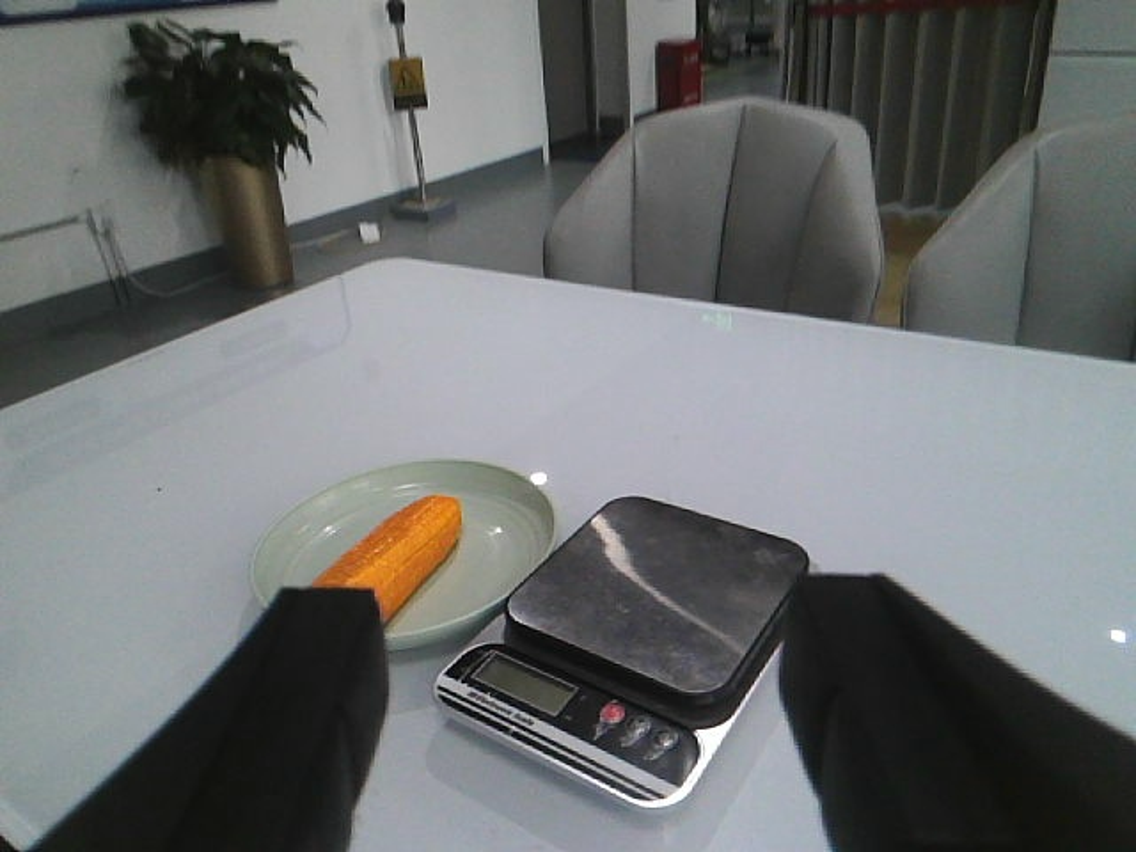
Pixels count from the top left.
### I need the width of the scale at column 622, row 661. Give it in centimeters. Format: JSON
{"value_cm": 14.0}

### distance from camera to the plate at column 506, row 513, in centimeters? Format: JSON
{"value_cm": 61.7}

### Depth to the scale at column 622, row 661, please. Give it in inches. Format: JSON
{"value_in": 17.4}

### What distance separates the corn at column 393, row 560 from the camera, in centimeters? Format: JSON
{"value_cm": 52.9}

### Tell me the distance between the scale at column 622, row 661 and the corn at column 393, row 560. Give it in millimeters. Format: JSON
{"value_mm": 163}

